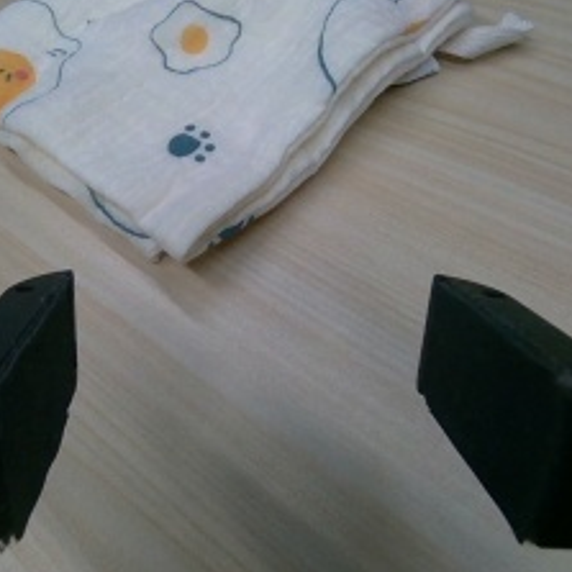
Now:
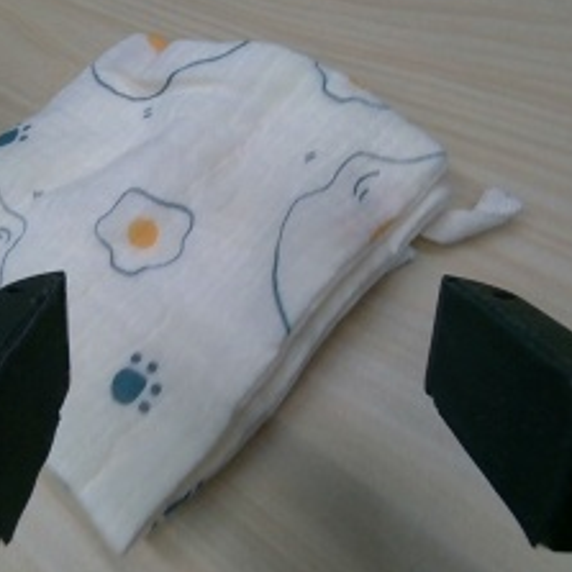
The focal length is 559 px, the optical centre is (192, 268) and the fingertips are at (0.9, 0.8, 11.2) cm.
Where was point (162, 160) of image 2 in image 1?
out of view
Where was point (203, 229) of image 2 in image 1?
[250, 36]
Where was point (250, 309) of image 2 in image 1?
[296, 80]
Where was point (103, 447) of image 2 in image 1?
[163, 184]
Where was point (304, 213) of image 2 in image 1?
[346, 8]
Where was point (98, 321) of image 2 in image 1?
[153, 105]
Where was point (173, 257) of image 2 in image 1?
[221, 59]
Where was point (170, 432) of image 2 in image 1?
[224, 172]
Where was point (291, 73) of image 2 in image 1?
out of view
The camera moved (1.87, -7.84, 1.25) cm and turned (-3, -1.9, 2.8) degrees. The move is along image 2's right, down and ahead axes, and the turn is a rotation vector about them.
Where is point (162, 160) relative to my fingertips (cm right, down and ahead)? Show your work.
In image 1: out of view, so can't triangulate
Depth ~ 17.8 cm
Right of the camera = (x - centre x) * depth / focal length = (162 - 192) * 17.8 / 559 = -1.0 cm
Down from the camera = (y - centre y) * depth / focal length = (160 - 268) * 17.8 / 559 = -3.4 cm
Offset = (right, down, depth) - fingertips = (-1.0, -3.4, 17.8) - (0.9, 0.8, 11.2) = (-1.9, -4.2, 6.6) cm
Between the fingers? no
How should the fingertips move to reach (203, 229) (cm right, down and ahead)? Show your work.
In image 1: (250, 36)
Lens distortion: small
With the camera's turn undone = (250, 36) rotated by (3, 1.9, -2.8) degrees = (258, -3)
Disparity in y = -3 - 229 = -232 px
Pixels from centre = -3 - 268 = -271 px
Depth = (focal length * move down - pixels from centre * move ahead) / disparity = (559 * (-7.84) - (-271) * 1.25) / (-232) = (-4382.56 - (-338.75)) / (-232) = -4043.81 / (-232) = 17.4 cm
Right of the camera = (x - centre x) * depth / focal length = (203 - 192) * 17.4 / 559 = 0.3 cm
Down from the camera = (y - centre y) * depth / focal length = (229 - 268) * 17.4 / 559 = -1.2 cm
Offset = (right, down, depth) - fingertips = (0.3, -1.2, 17.4) - (0.9, 0.8, 11.2) = (-0.6, -2.0, 6.2) cm
Between the fingers? no
